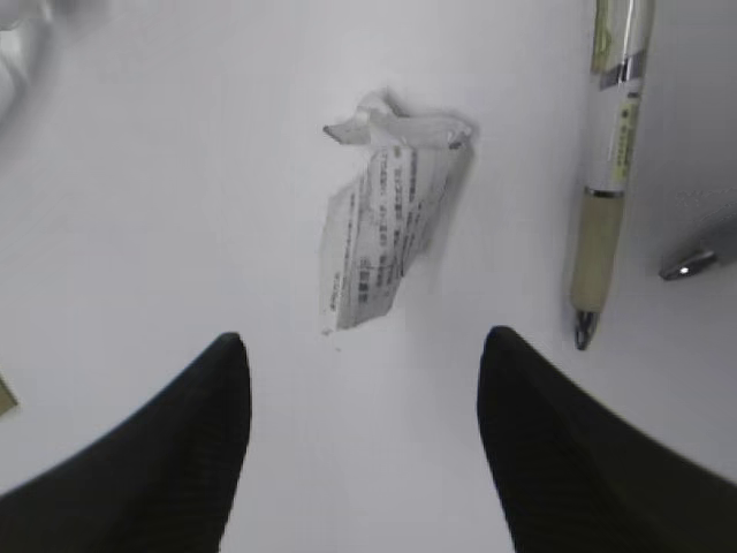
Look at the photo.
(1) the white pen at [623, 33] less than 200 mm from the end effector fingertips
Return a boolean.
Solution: True
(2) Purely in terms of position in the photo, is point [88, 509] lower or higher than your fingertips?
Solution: Lower
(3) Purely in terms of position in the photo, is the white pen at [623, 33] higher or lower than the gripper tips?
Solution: Higher
